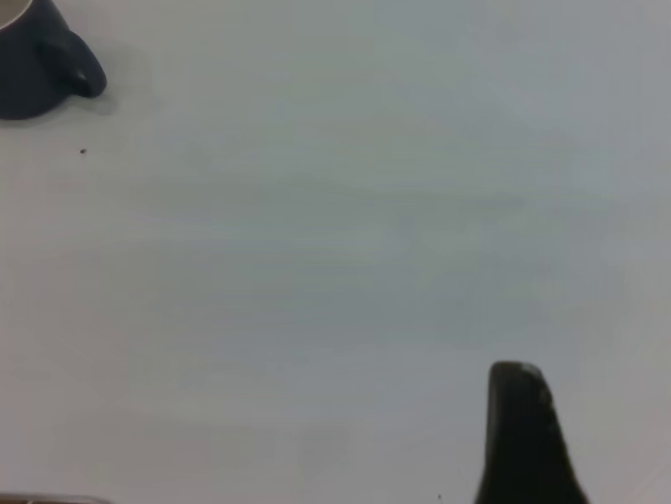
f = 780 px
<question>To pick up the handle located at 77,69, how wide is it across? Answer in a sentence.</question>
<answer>It's about 3.2 cm across.</answer>
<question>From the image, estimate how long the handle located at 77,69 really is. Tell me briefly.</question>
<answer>5.1 cm or so.</answer>
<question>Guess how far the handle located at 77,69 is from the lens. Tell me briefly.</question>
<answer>Around 56.5 cm.</answer>
